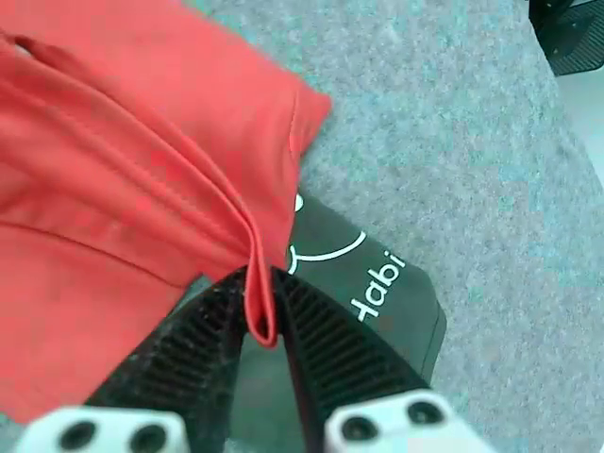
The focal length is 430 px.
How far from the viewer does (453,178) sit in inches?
11.87

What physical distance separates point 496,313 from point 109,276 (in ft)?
0.921

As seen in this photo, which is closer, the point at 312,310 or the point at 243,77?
the point at 312,310

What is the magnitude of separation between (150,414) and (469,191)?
0.282 m

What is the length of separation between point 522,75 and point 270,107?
21.0 centimetres

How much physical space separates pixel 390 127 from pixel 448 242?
0.094 metres

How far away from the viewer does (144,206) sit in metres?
0.169

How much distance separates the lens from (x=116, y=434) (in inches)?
2.77

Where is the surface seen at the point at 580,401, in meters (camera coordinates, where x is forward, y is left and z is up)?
(0.384, -0.256, -0.163)

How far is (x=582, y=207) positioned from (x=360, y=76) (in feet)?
0.755

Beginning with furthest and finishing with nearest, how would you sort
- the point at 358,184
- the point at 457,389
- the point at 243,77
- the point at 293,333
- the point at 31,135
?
the point at 457,389
the point at 358,184
the point at 243,77
the point at 31,135
the point at 293,333

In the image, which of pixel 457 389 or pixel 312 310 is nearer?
pixel 312 310

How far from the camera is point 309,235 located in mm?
246

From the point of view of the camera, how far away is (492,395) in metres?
0.341

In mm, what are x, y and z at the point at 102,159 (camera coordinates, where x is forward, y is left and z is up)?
(165, 74, 24)

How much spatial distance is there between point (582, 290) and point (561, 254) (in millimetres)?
45

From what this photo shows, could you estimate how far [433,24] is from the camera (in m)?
0.281

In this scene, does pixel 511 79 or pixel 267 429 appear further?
pixel 511 79

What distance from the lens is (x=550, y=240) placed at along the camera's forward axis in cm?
34.6

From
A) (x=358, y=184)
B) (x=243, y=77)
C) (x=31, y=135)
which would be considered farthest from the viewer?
(x=358, y=184)

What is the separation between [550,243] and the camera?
1.137ft

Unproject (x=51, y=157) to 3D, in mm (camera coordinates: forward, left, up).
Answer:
(163, 93, 24)

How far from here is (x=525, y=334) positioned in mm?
347
